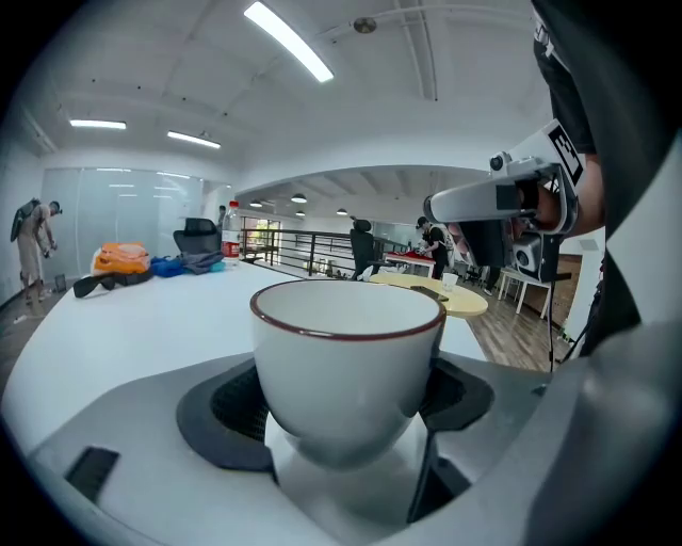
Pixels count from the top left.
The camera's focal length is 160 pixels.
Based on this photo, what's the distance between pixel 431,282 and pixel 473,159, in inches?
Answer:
My estimate is 89.8 in.
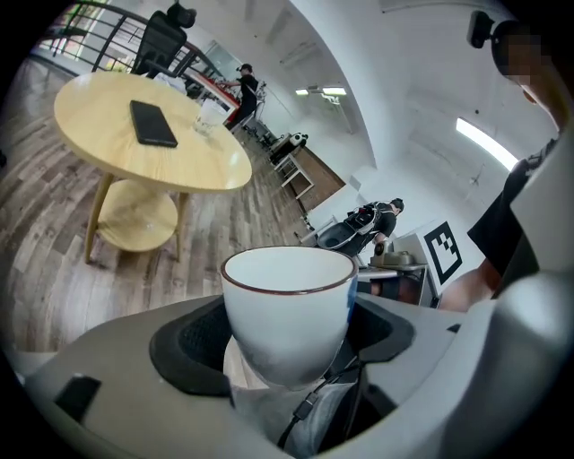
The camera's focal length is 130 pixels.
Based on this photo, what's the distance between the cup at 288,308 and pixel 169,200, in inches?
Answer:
My estimate is 32.2 in.
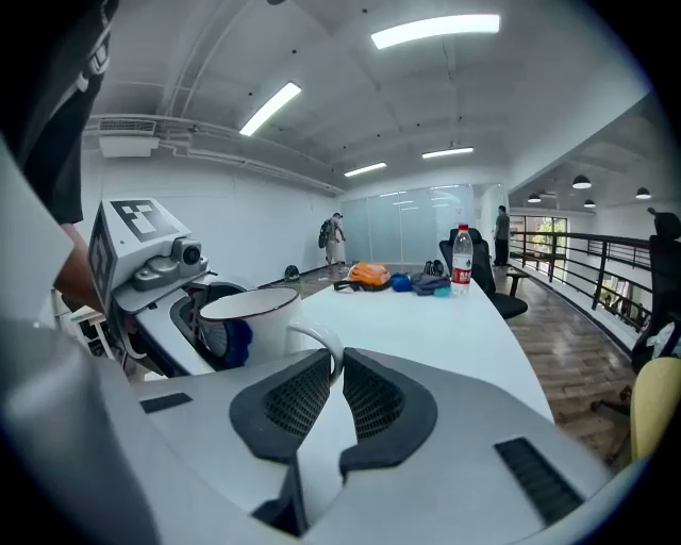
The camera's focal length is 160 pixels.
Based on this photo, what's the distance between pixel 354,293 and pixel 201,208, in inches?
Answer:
My estimate is 139.8 in.
